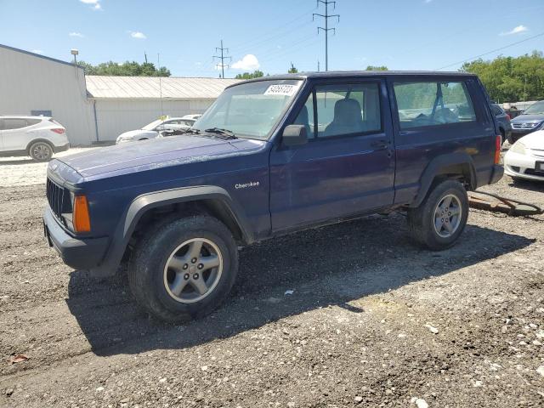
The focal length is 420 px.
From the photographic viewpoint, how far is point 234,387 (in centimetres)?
263

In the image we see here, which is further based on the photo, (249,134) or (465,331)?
(249,134)

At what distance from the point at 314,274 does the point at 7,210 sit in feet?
18.0

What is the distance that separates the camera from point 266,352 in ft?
9.86

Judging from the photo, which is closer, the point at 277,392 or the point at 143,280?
the point at 277,392

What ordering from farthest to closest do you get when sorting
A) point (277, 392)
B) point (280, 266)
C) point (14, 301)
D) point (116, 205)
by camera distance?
point (280, 266) → point (14, 301) → point (116, 205) → point (277, 392)

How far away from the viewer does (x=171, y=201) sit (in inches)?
127

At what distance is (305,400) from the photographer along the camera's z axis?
2.50m

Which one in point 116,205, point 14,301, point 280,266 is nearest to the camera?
point 116,205

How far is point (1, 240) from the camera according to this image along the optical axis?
5.38 meters

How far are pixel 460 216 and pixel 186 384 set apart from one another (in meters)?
3.88

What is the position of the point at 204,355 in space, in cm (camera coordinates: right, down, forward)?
(-48, 107, 297)

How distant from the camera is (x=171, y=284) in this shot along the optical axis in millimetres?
3389

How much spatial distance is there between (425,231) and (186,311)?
9.53ft

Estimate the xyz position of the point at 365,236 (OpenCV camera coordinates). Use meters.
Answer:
(1.23, 0.43, 5.58)

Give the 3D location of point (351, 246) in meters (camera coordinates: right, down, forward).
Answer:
(0.98, 0.53, 5.22)

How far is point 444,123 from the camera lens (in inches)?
194

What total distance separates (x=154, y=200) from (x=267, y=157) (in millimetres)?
1056

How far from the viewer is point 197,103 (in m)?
31.0

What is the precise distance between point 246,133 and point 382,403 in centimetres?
256

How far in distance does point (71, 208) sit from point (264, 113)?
1917 millimetres

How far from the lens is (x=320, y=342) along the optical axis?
123 inches

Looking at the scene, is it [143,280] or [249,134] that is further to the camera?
[249,134]
